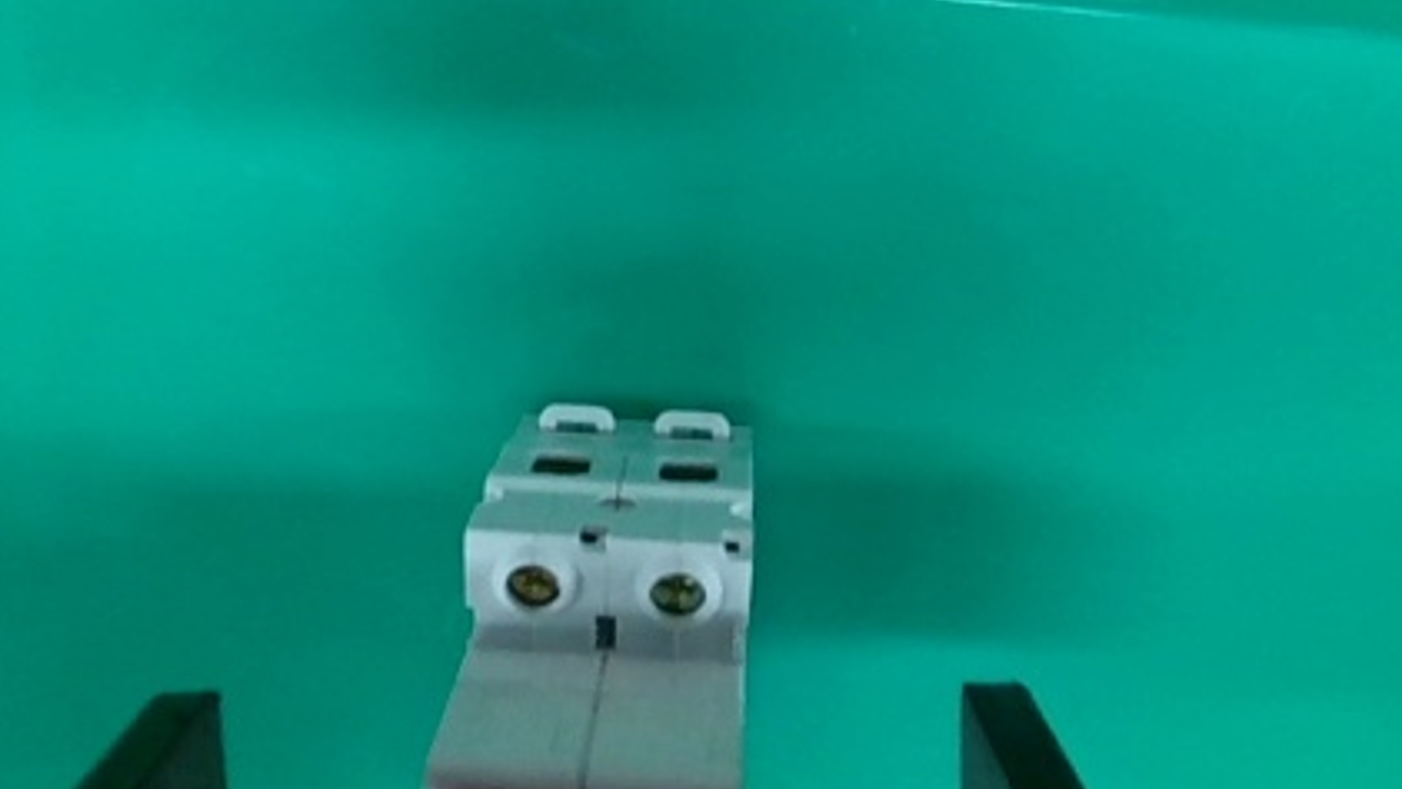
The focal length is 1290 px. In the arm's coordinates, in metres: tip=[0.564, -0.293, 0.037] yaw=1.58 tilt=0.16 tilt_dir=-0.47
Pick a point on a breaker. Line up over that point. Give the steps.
Breaker: pixel (584, 774)
Going straight down, the gripper lands at: (592, 713)
Error right in the image ≈ 0.003 m
Error up in the image ≈ 0.009 m, after correcting for the viewing angle (in raw pixels, the point is below the landing spot)
Image right, in the arm's axes = (cos(yaw), sin(yaw)) = (cos(1.58), sin(1.58)) = (-0.009, 1.000)
Image up, in the arm's axes = (-sin(yaw), cos(yaw)) = (-1.000, -0.009)
Move = error right × image right + error up × image up = 0.003 × (-0.009, 1.000) + 0.009 × (-1.000, -0.009) = (-0.009, 0.003) m
Goal = tip + move = (0.564, -0.293) + (-0.009, 0.003) = (0.555, -0.290) m
Length of the move = √((-0.009)² + 0.003²) = 0.009 m
Already lined up (within 0.02 m)? 0.009 < 0.02, so yes
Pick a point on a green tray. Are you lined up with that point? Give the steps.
Green tray: pixel (1190, 231)
Going straight down, the gripper lands at: (592, 713)
Error right in the image ≈ 0.083 m
Error up in the image ≈ 0.053 m
Image right, in the arm's axes = (cos(yaw), sin(yaw)) = (cos(1.58), sin(1.58)) = (-0.009, 1.000)
Image up, in the arm's axes = (-sin(yaw), cos(yaw)) = (-1.000, -0.009)
Move = error right × image right + error up × image up = 0.083 × (-0.009, 1.000) + 0.053 × (-1.000, -0.009) = (-0.054, 0.083) m
Goal = tip + move = (0.564, -0.293) + (-0.054, 0.083) = (0.510, -0.210) m
Length of the move = √((-0.054)² + 0.083²) = 0.099 m
Lined up (within 0.02 m)? 0.099 ≥ 0.02, so no
